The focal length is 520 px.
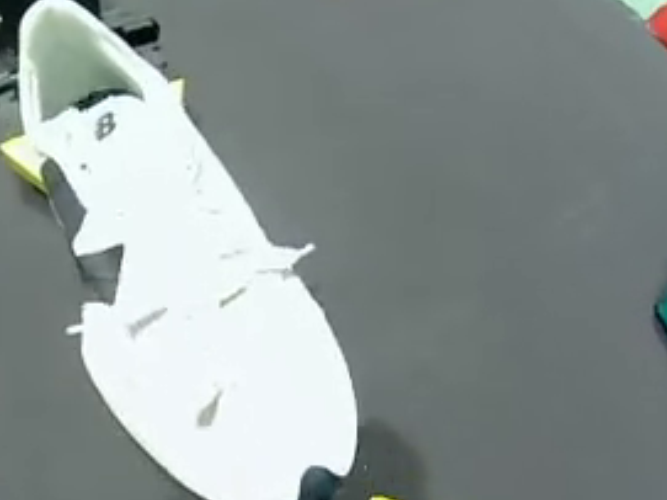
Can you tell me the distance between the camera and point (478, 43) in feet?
1.455

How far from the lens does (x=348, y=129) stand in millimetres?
363

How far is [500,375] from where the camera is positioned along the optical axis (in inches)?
10.86

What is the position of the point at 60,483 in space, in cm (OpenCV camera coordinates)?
(-13.4, 11.8, 21.7)

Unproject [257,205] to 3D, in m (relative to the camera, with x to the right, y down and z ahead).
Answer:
(-0.046, -0.027, 0.319)

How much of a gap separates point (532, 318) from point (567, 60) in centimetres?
29.4

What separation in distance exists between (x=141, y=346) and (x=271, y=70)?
0.270m

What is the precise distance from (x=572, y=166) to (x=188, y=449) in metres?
0.336

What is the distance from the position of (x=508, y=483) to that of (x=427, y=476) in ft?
0.153

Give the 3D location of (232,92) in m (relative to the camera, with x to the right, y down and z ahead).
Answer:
(-0.070, -0.119, 0.376)

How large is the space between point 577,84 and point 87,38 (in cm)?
40.4

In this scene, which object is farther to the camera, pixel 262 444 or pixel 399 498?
pixel 399 498

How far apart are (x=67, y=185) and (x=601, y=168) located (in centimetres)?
37.4

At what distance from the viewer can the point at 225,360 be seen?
0.191 meters

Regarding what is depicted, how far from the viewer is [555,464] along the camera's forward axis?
0.252m

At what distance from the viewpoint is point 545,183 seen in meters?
0.356

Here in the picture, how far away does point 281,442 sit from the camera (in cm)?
18.5

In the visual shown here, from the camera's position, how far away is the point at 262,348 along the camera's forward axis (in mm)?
197

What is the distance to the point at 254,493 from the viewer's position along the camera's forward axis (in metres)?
0.184

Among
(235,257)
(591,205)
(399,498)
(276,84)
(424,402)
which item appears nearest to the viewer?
(235,257)

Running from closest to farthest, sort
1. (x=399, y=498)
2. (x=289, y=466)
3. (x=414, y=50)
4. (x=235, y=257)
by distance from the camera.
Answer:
1. (x=289, y=466)
2. (x=235, y=257)
3. (x=399, y=498)
4. (x=414, y=50)

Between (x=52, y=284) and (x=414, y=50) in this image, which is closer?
(x=52, y=284)

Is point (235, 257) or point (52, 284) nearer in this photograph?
point (235, 257)
